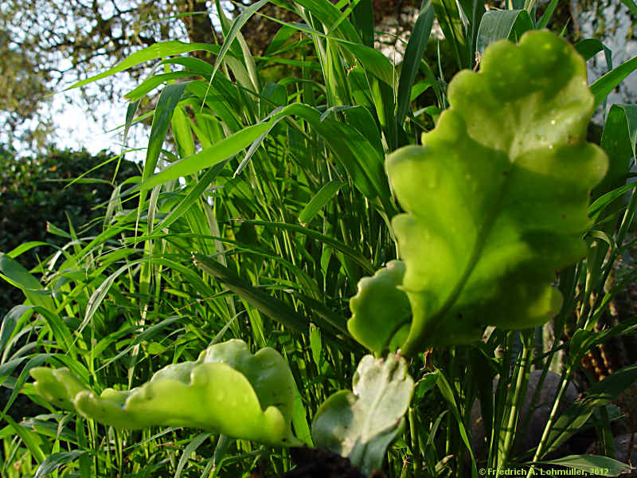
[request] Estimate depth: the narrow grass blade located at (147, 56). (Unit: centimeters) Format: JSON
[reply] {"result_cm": 75.5}
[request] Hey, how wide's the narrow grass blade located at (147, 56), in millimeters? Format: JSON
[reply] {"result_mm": 12}
